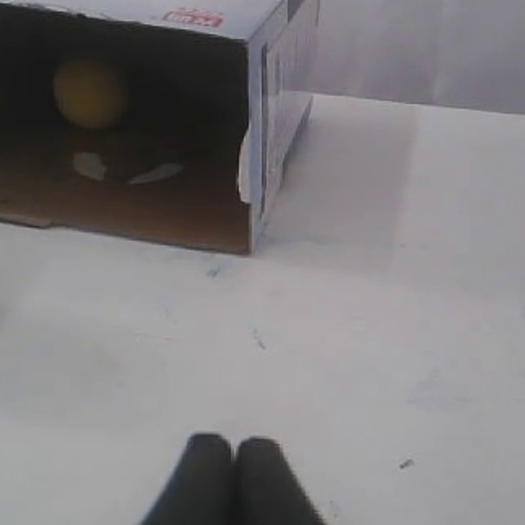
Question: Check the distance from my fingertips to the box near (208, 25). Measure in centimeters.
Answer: 35.6

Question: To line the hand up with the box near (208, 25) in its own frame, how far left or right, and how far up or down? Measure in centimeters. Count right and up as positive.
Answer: [-0.9, 5.2]

